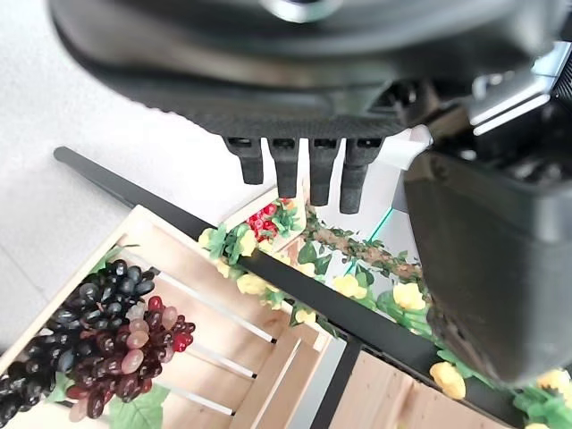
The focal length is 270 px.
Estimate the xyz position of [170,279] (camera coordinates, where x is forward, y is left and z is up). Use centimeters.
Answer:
(41.2, 19.9, -8.6)

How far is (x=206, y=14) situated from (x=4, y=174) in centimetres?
70.5

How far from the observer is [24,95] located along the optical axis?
0.479 m

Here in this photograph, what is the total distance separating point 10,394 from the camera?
0.299 metres

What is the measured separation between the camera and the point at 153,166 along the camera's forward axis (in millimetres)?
726

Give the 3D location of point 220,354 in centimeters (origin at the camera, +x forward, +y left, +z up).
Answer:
(48.3, 14.4, -23.4)

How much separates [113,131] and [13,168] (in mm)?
195

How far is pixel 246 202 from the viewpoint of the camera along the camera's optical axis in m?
1.093

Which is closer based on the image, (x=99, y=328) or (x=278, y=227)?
(x=99, y=328)

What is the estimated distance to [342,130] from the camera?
0.076m

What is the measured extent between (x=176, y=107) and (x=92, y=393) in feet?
1.323

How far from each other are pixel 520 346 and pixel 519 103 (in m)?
0.054

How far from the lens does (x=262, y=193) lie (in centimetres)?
115.5

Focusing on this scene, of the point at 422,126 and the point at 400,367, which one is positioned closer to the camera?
the point at 422,126

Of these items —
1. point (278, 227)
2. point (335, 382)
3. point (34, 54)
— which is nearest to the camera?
point (335, 382)

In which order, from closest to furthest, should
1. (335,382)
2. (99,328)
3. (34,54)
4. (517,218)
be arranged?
1. (517,218)
2. (335,382)
3. (99,328)
4. (34,54)

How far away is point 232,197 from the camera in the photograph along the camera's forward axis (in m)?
1.025

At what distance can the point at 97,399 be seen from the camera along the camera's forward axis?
307 mm

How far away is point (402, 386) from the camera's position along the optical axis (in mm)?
218

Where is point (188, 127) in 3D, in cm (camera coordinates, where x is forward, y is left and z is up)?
(77.0, 32.0, 27.2)

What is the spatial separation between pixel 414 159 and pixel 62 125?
71.7cm

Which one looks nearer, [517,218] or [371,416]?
[517,218]

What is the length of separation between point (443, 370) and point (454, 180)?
0.214m
